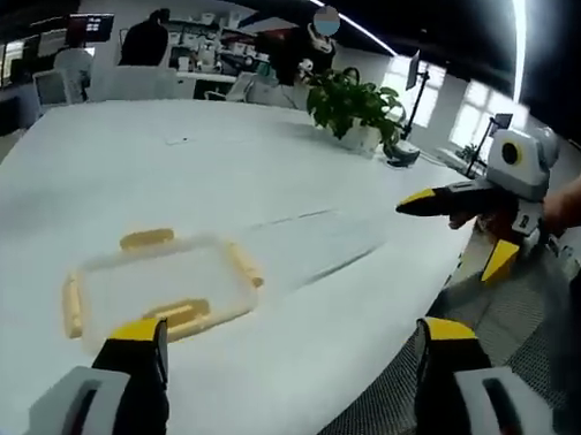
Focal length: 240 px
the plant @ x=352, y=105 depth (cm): 75.2
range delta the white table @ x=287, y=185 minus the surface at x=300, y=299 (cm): 21.9
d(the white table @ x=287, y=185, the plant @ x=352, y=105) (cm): 47.9
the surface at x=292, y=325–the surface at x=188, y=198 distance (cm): 23.8
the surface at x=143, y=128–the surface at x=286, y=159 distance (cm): 41.0
